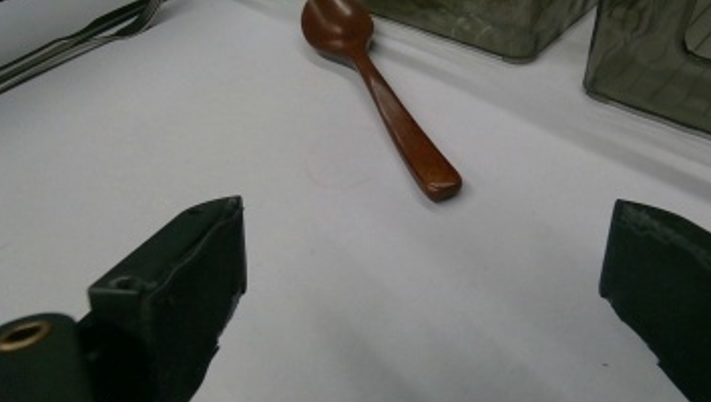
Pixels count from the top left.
Q: Which of the spot at pixel (81, 218) and the spot at pixel (384, 288) is at the greater distance from the camera?
A: The spot at pixel (81, 218) is further.
Q: For this image, determine the depth of the brown wooden spoon near (380, 95).
A: About 21.1 centimetres.
Q: Need the closer of the spot at pixel (707, 216) and the spot at pixel (605, 91) to the camera.
A: the spot at pixel (707, 216)
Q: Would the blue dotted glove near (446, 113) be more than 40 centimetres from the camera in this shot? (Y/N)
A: This photo doesn't show any blue dotted glove.
